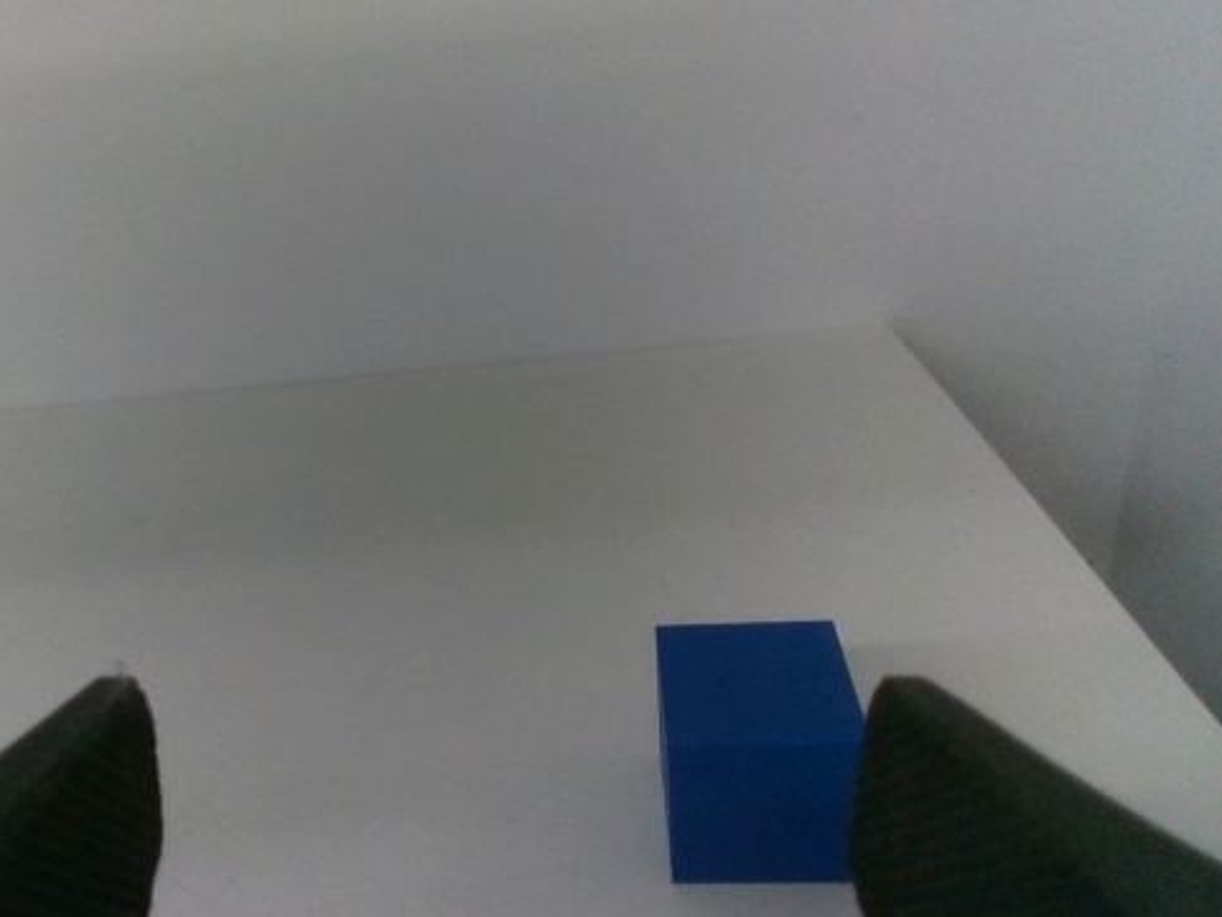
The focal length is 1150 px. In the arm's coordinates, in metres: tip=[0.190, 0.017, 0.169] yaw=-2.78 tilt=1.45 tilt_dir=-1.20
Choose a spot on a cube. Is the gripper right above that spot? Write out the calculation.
Cube: pixel (759, 747)
Going straight down, the gripper lands: below the picture
Offset right in the picture ≈ 0.061 m
Offset up in the picture ≈ 0.132 m
Picture right, in the arm's axes = (cos(yaw), sin(yaw)) = (cos(-2.78), sin(-2.78)) = (-0.935, -0.354)
Picture up, in the arm's axes = (-sin(yaw), cos(yaw)) = (0.354, -0.935)
Move = offset right · picture right + offset up · picture up = 0.061 · (-0.935, -0.354) + 0.132 · (0.354, -0.935) = (-0.010, -0.145) m
Target = tip + move = (0.190, 0.017) + (-0.010, -0.145) = (0.180, -0.128) m
Distance to move = √((-0.010)² + (-0.145)²) = 0.145 m
Lined up (within 0.02 m)? 0.145 ≥ 0.02, so no
